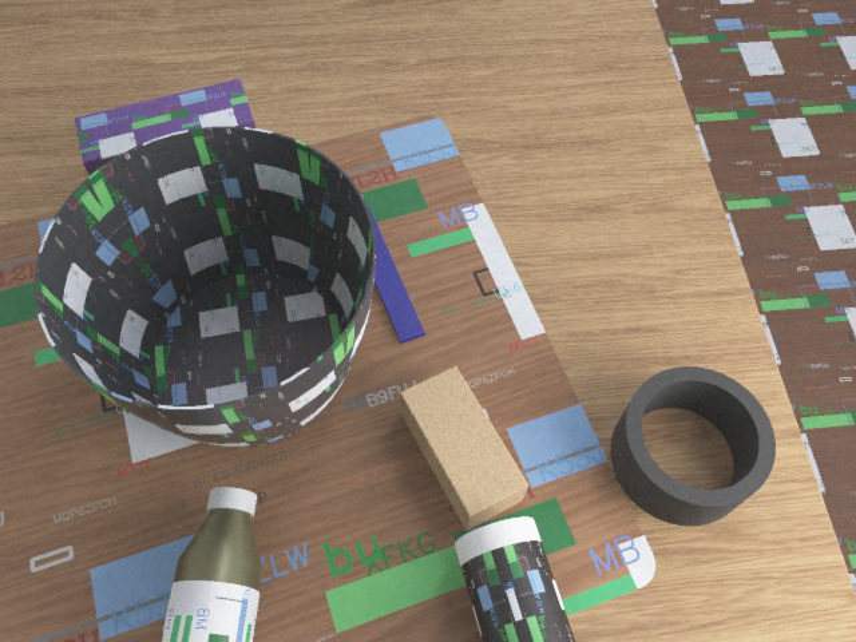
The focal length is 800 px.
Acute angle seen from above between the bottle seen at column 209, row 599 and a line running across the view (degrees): 87
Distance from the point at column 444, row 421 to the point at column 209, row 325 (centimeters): 20
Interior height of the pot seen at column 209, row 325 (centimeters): 13
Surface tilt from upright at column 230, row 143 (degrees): 4
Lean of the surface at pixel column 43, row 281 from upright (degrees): 5
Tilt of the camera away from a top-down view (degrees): 29
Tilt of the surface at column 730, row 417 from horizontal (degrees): 90
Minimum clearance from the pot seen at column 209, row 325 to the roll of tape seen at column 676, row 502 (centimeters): 18
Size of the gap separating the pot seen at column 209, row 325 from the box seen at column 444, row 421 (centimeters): 4
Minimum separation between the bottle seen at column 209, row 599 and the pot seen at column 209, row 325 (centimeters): 3
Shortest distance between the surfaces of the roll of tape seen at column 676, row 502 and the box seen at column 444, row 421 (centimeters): 7
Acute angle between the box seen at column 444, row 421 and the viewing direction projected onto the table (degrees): 29
